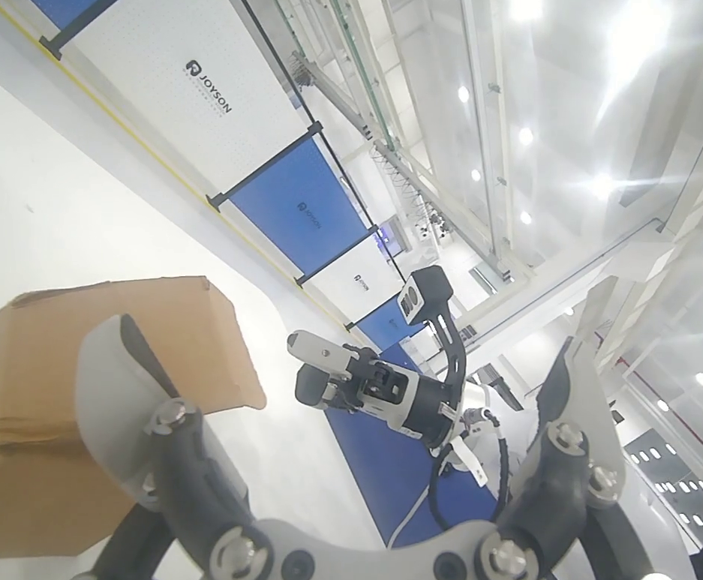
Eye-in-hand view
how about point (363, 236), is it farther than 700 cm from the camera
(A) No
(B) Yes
(A)
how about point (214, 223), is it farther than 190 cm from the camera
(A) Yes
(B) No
(A)
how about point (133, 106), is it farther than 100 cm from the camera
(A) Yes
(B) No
(A)
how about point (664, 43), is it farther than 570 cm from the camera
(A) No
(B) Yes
(A)
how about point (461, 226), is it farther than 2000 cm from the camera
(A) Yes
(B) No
(B)
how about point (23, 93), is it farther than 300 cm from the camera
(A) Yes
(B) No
(B)
